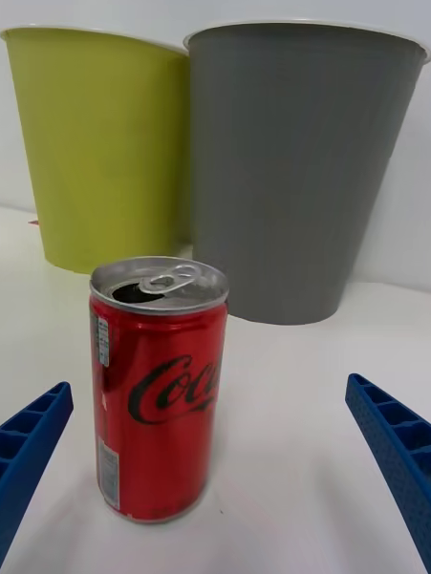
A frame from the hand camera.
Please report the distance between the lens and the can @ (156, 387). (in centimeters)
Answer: It's about 12.9 centimeters away.
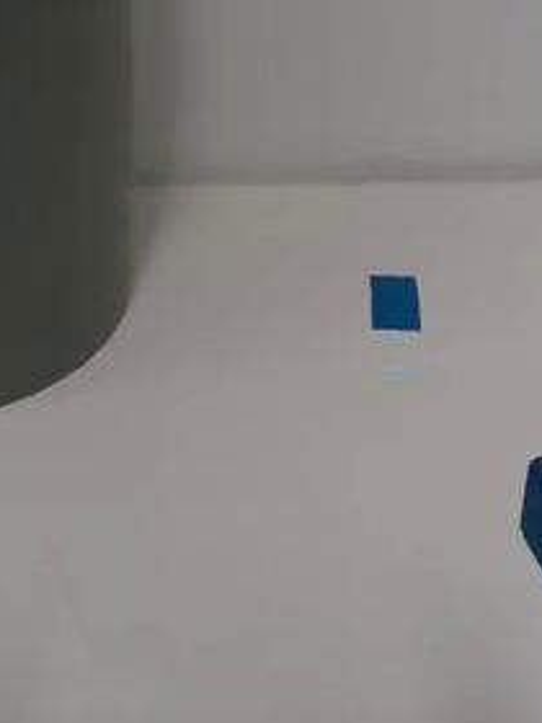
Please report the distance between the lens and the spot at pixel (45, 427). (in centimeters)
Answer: It's about 36.2 centimeters away.
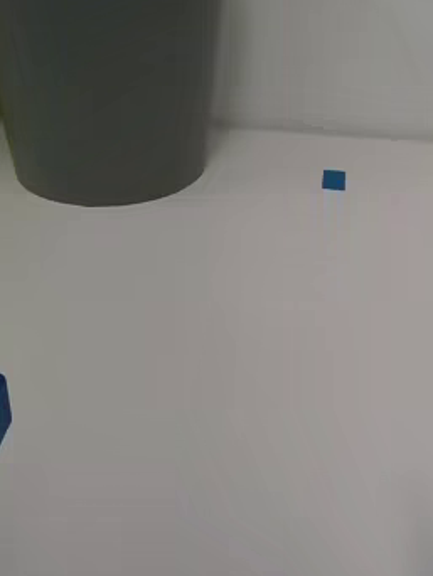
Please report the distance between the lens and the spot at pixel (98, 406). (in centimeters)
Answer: It's about 32.5 centimeters away.
